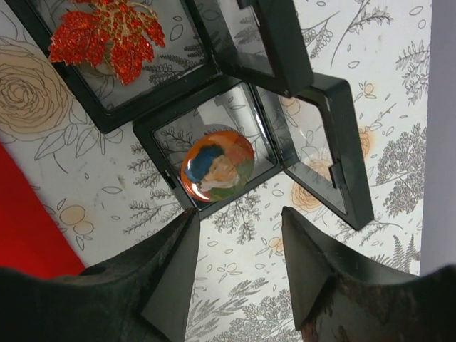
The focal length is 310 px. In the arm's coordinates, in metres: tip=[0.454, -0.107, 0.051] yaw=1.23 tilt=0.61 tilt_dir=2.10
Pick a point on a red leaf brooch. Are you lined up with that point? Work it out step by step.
Red leaf brooch: at (97, 37)
Where the gripper would land if lowered vertically: (218, 186)
Error right in the picture ≈ -0.049 m
Error up in the picture ≈ 0.079 m
Picture right, in the arm's axes = (cos(yaw), sin(yaw)) = (cos(1.23), sin(1.23)) = (0.334, 0.942)
Picture up, in the arm's axes = (-sin(yaw), cos(yaw)) = (-0.942, 0.334)
Move = error right · picture right + error up · picture up = -0.049 · (0.334, 0.942) + 0.079 · (-0.942, 0.334) = (-0.091, -0.020) m
Goal = tip + move = (0.454, -0.107) + (-0.091, -0.020) = (0.363, -0.127) m
Distance to move = √((-0.091)² + (-0.020)²) = 0.093 m
Lined up (within 0.02 m)? 0.093 ≥ 0.02, so no
